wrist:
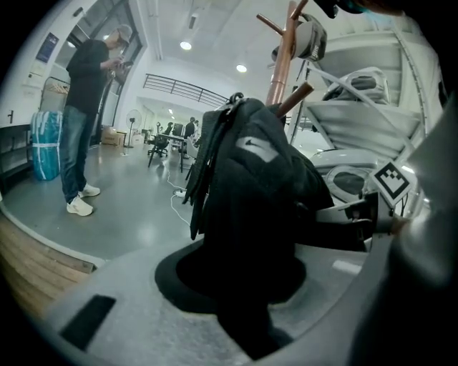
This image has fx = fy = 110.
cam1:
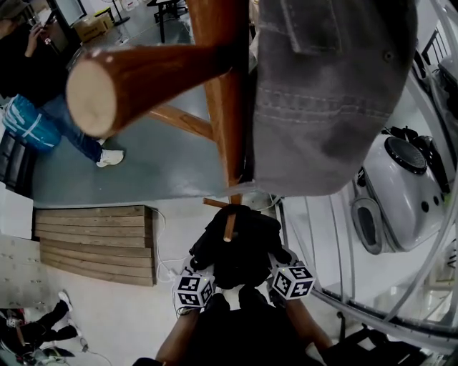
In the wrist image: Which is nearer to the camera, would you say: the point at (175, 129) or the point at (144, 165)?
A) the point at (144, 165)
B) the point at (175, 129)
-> A)
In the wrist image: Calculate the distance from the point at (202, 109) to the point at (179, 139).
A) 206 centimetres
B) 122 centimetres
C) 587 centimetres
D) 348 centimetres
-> D)
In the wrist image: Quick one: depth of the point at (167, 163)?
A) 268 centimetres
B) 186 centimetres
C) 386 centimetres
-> A)
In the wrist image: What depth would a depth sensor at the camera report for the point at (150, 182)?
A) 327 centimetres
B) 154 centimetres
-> B)
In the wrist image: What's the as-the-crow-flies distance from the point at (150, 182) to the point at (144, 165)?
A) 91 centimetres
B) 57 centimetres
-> A)
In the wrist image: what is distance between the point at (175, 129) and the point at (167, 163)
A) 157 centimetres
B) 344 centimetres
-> A)
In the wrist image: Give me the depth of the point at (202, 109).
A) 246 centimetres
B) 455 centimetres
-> B)
